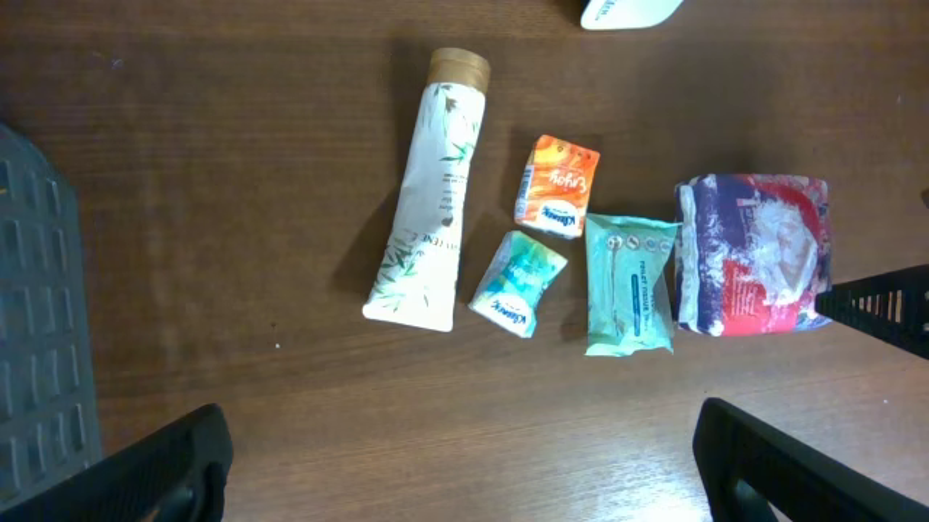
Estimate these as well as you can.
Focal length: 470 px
To keep clear of the packet near [527, 266], which way should the gripper head, right or left, from the camera's view?
Left.

If the gripper was sweeping rightward in the camera view to line up with the packet near [527, 266] and stopped now, which describes its error, stopped short or overshot?
Stopped short.

If this photo were printed as a transparency, would the grey bin near [50, 427] appear on the left or right when viewed face-down?
Right.

